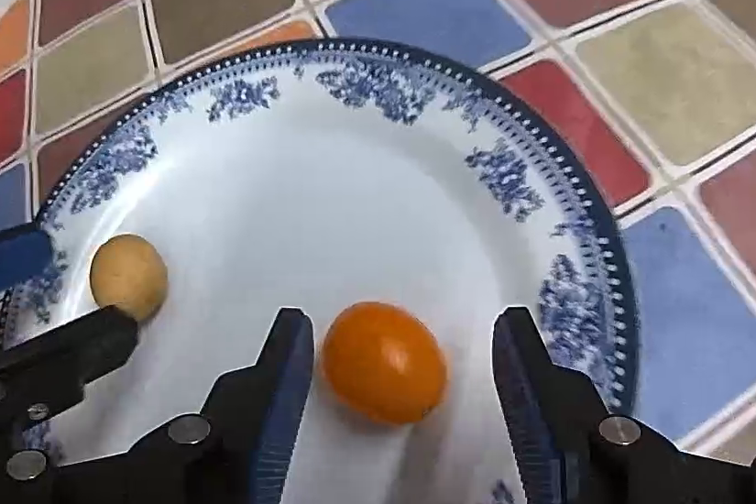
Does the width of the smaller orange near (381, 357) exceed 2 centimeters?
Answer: yes
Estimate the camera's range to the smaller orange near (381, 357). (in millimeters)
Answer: 135 millimeters
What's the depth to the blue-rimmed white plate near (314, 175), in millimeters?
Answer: 194 millimeters
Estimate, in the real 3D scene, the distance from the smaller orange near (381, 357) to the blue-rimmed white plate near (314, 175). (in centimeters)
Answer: 8 centimeters
